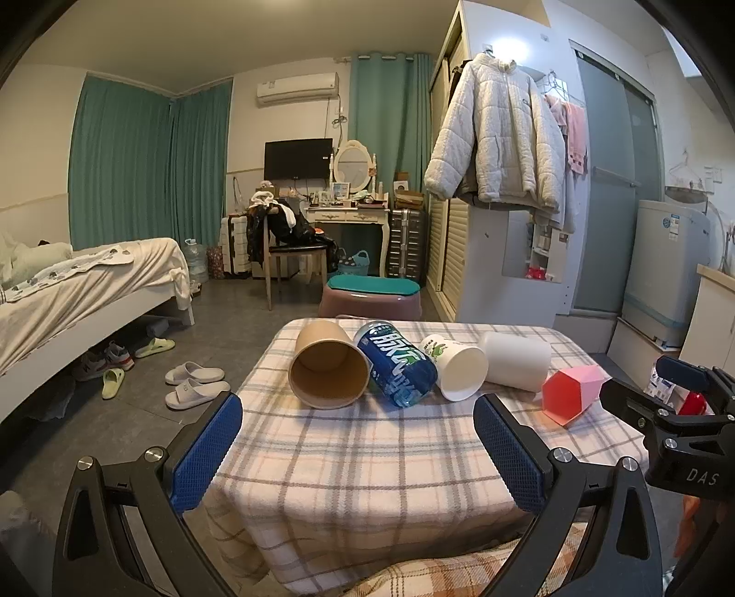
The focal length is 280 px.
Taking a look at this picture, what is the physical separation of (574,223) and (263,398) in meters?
1.535

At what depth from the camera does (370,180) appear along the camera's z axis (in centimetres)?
253.5

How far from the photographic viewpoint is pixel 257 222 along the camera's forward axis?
177.8cm

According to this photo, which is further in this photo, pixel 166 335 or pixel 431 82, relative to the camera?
pixel 431 82

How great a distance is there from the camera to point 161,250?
1.306m

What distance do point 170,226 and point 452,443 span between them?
4.020 meters

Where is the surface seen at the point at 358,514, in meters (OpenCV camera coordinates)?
(0.001, 0.163, 0.189)

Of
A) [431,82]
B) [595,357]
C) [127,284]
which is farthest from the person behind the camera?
[431,82]

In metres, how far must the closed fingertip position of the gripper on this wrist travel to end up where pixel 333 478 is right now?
0.145

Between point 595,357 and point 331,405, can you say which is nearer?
point 331,405

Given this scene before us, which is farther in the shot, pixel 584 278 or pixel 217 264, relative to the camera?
pixel 217 264

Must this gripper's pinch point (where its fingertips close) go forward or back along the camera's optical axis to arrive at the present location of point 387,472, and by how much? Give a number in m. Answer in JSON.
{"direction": "forward", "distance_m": 0.098}

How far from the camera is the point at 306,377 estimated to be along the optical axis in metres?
0.338

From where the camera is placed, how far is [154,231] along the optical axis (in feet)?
9.077

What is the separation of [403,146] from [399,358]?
2778mm

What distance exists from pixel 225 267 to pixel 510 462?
3075 mm

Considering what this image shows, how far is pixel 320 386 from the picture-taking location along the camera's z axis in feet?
1.111

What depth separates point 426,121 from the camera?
2.278 meters

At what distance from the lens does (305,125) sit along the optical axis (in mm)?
2466

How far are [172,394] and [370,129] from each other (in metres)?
2.771

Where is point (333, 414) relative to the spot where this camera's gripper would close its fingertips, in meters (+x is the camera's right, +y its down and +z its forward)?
(-0.026, 0.078, 0.173)

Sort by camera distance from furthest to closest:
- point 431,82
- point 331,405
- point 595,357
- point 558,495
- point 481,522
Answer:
point 431,82 → point 595,357 → point 331,405 → point 481,522 → point 558,495

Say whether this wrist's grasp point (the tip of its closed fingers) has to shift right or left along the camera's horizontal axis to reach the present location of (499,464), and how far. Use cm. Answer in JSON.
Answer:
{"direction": "right", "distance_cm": 5.0}

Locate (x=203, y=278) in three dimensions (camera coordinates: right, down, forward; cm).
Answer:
(-159.9, -37.9, 261.9)

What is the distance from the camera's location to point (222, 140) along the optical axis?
2.621 meters

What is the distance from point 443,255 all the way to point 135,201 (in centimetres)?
335.3

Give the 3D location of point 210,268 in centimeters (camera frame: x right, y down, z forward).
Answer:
(-159.2, -49.6, 275.9)
